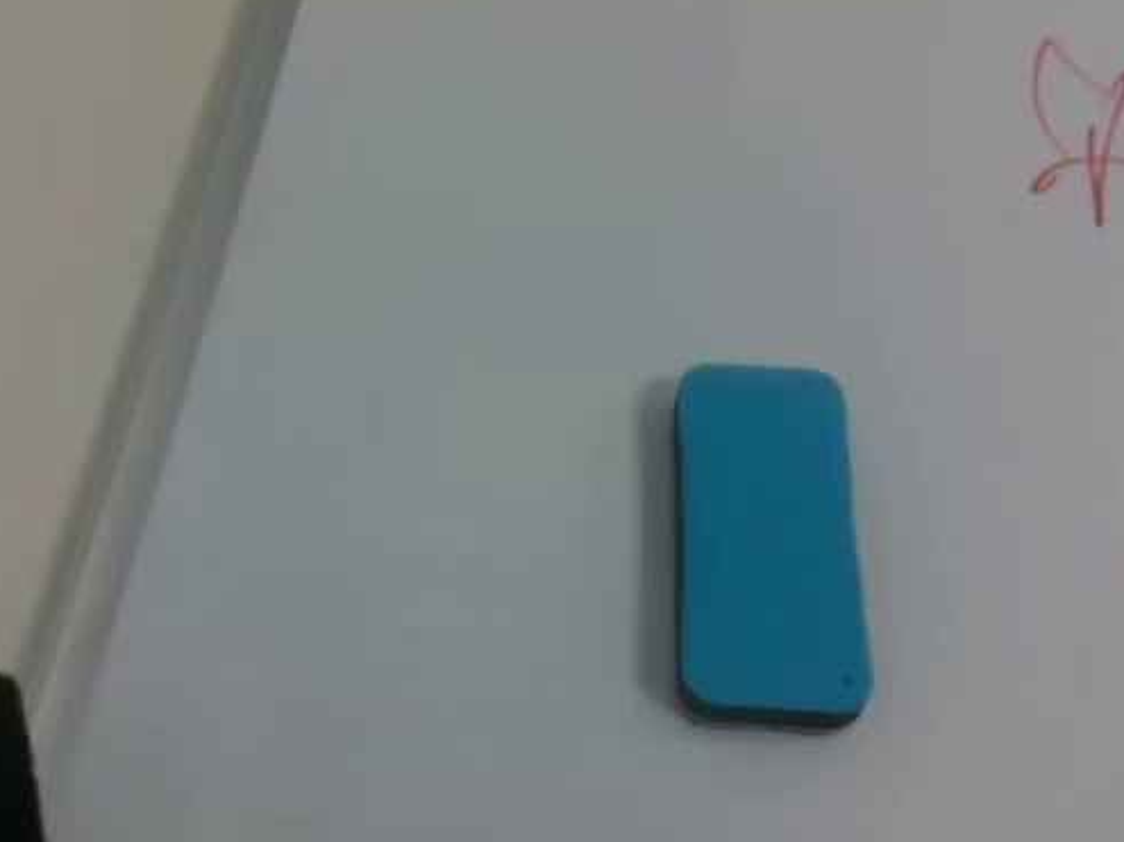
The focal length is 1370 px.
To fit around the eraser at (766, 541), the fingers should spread 1.9 inches.
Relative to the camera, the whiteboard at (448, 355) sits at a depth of 16.3 inches.
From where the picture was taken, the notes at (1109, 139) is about 18.8 inches away.
